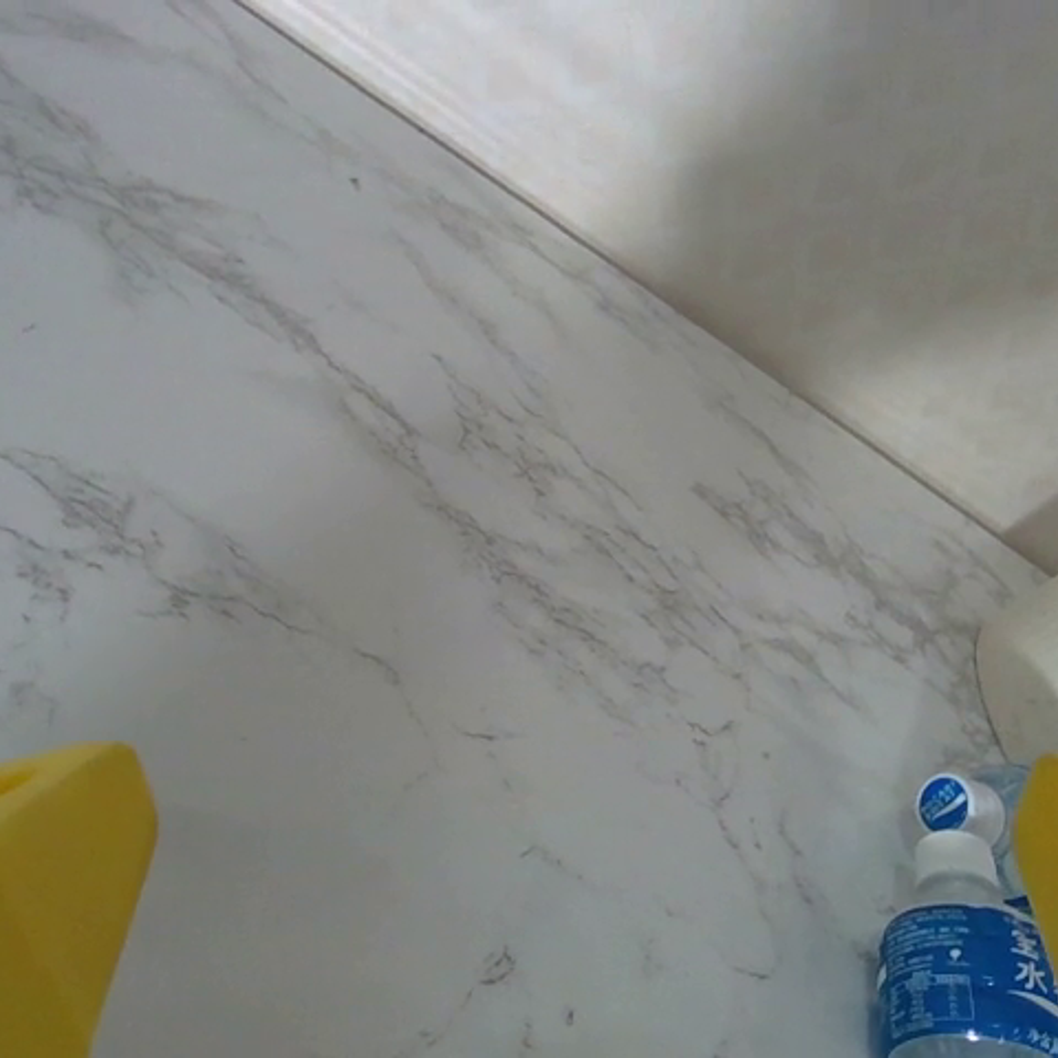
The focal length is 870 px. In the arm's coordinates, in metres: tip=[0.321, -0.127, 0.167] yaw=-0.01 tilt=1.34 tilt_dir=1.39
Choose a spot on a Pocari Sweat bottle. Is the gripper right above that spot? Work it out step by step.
Pocari Sweat bottle: pixel (966, 990)
Spot straight below the gripper: (150, 1055)
Error right in the picture ≈ 0.239 m
Error up in the picture ≈ 0.045 m
Picture right, in the arm's axes = (cos(yaw), sin(yaw)) = (cos(-0.01), sin(-0.01)) = (1.000, -0.010)
Picture up, in the arm's axes = (-sin(yaw), cos(yaw)) = (0.010, 1.000)
Move = error right · picture right + error up · picture up = 0.239 · (1.000, -0.010) + 0.045 · (0.010, 1.000) = (0.239, 0.043) m
Target = tip + move = (0.321, -0.127) + (0.239, 0.043) = (0.560, -0.084) m
Length of the move = √(0.239² + 0.043²) = 0.243 m
Lined up (within 0.02 m)? 0.243 ≥ 0.02, so no
